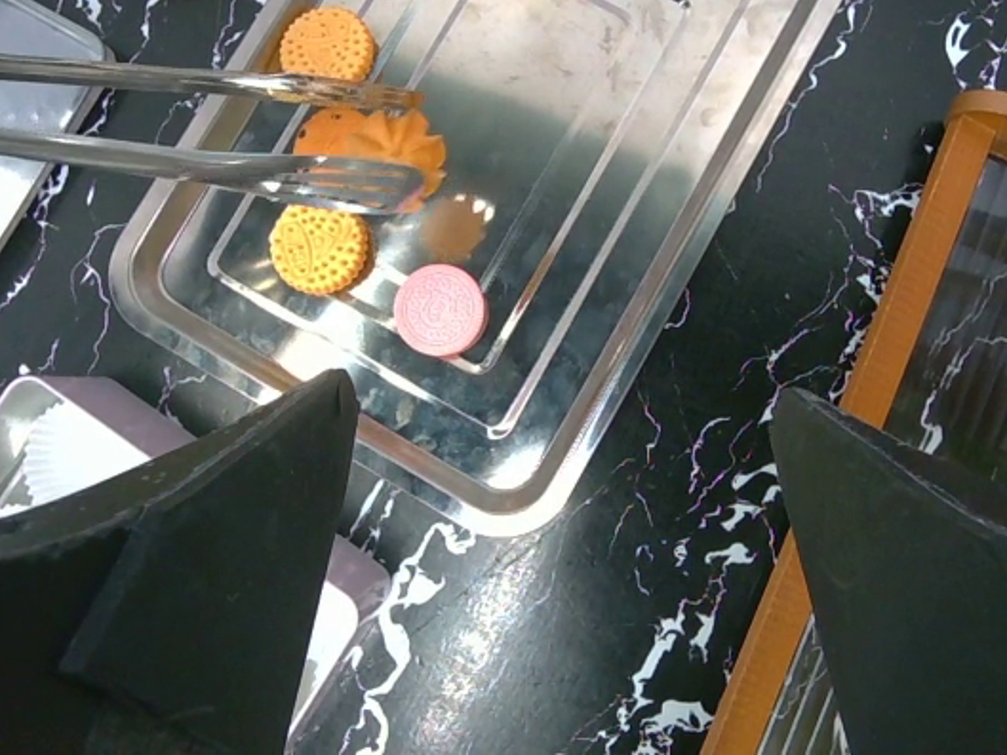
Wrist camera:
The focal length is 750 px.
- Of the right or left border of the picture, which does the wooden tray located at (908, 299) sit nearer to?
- right
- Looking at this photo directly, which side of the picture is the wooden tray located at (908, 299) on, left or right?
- right
